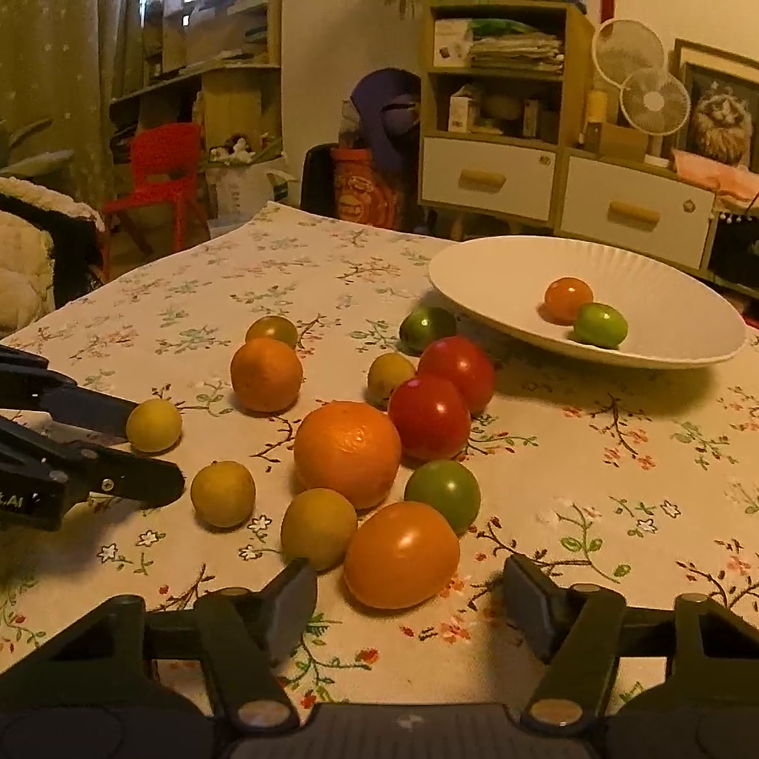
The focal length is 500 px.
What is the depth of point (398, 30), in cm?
117.2
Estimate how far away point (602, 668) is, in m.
0.065
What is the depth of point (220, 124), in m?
1.453
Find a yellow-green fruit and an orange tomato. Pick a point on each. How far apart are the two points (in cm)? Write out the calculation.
Yellow-green fruit: pixel (154, 425), depth ≈ 20.6 cm
Orange tomato: pixel (401, 555), depth ≈ 14.6 cm
Difference across the image ≈ 12.2 cm
Depth difference = 20.6 - 14.6 = 6.0 cm
Total distance = sqrt(difference across the image^2 + depth difference^2) = sqrt(12.2^2 + 6.0^2) = 13.6 cm
